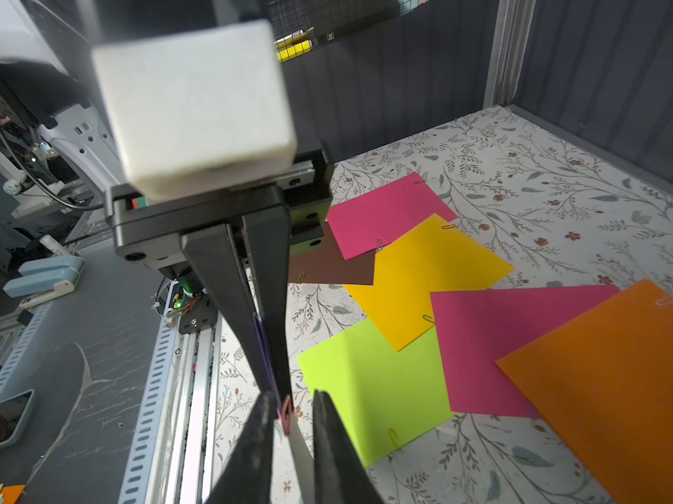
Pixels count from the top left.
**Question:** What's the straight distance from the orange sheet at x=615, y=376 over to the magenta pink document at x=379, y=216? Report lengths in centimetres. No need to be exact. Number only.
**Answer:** 36

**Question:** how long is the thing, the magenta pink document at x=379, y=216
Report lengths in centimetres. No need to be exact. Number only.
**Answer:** 21

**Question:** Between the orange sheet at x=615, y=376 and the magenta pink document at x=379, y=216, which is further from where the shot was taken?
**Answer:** magenta pink document

